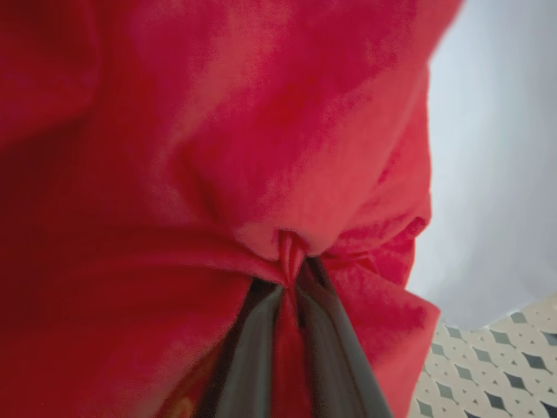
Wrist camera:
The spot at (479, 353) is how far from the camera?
Around 13.7 cm
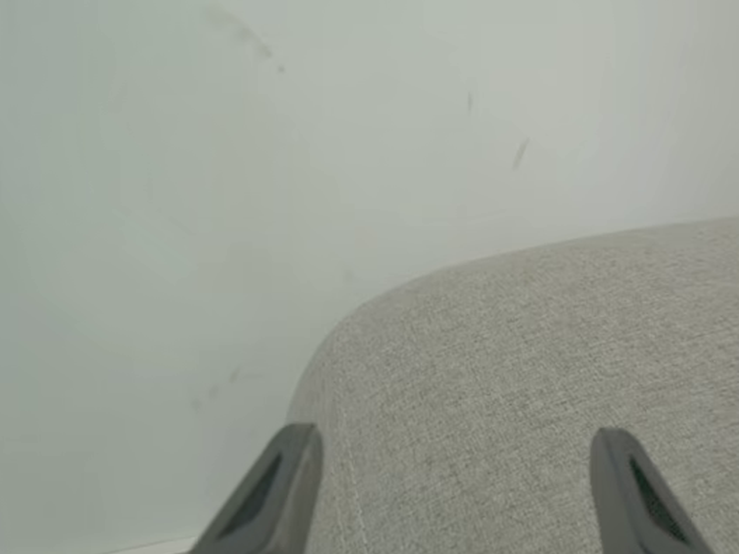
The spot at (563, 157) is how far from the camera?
Around 45.1 cm
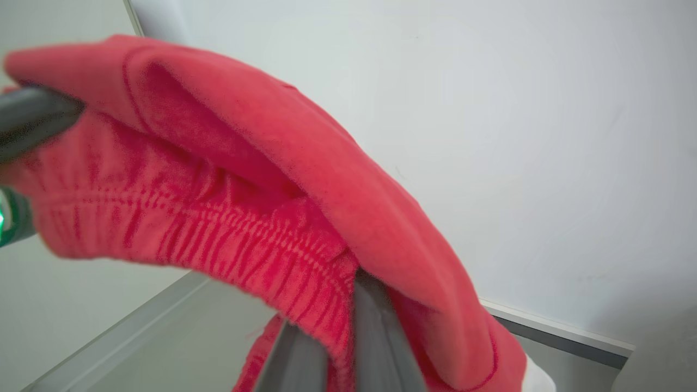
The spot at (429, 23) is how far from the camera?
Around 39.3 cm
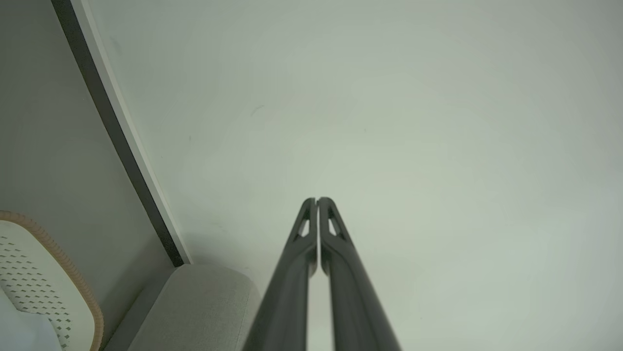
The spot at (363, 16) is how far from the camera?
Around 40.1 cm
